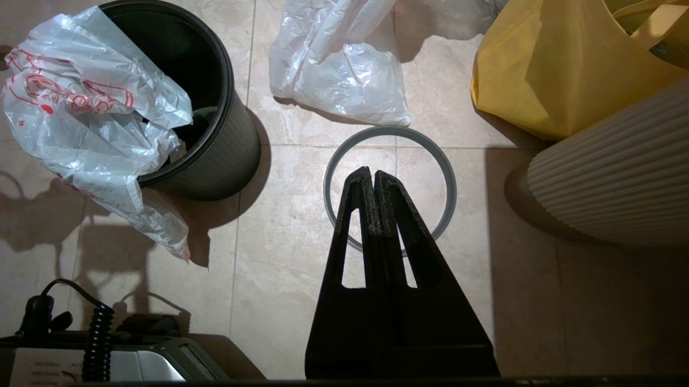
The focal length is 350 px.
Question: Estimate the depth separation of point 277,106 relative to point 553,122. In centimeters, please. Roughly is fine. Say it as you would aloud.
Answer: fourteen centimetres

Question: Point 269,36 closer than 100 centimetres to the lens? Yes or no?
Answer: yes

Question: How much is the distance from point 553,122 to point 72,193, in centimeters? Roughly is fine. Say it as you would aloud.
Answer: eighty-nine centimetres

